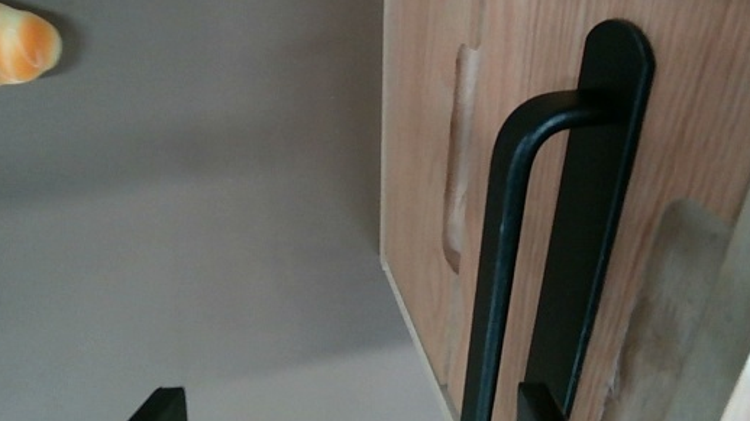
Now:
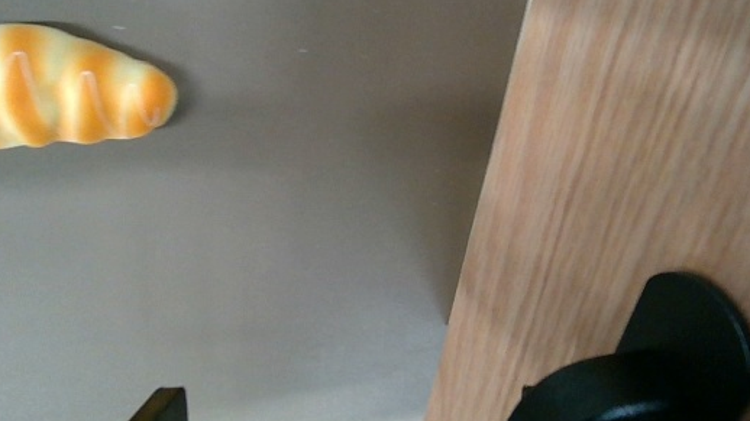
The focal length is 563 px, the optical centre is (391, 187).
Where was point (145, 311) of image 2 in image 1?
[80, 254]
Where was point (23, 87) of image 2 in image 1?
out of view
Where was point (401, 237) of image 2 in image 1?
[311, 167]
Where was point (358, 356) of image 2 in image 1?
[295, 290]
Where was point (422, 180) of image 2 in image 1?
[319, 108]
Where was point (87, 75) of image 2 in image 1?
out of view
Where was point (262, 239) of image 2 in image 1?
[176, 176]
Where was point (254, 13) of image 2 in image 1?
out of view
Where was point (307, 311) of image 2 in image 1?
[235, 247]
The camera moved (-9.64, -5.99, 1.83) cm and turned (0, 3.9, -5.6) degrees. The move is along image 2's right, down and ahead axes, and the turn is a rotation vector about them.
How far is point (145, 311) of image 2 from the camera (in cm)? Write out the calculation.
Match in image 1: (80, 254)
Lens distortion: small
Corrected for the turn = (80, 254) rotated by (0, -3.9, 5.6) degrees = (23, 223)
Parallax in x = 23 − 145 = -122 px
Pixels from centre = 23 − 391 = -368 px
Depth = (focal length × move right − pixels from centre × move ahead) ÷ parallax = (563 × (-9.64) − (-368) × 1.83) ÷ (-122) = (-5427.32 − (-673.44)) ÷ (-122) = -4753.88 ÷ (-122) = 39.0 cm
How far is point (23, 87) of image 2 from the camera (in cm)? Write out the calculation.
Match in image 1: out of view, so can't triangulate
Depth ≈ 26.2 cm
